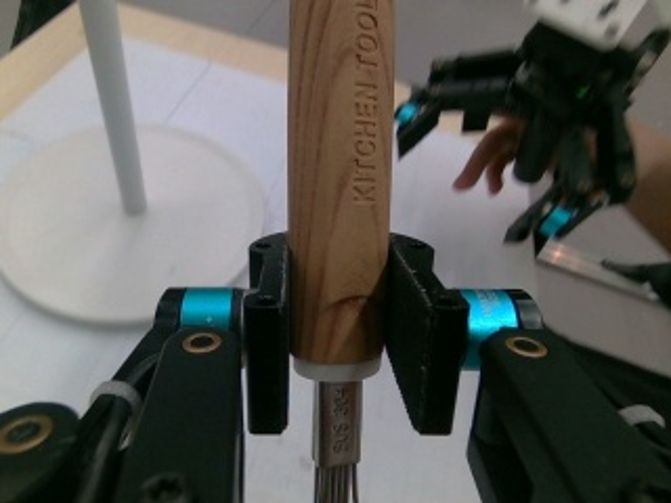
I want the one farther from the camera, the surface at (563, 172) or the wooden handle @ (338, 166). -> The surface at (563, 172)
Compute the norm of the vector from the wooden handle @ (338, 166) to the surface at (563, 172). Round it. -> 9 inches
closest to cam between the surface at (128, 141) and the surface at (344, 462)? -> The surface at (344, 462)
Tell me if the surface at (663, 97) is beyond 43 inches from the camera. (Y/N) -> Y
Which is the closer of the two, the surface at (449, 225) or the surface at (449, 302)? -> The surface at (449, 302)
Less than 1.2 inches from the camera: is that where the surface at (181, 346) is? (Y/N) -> N
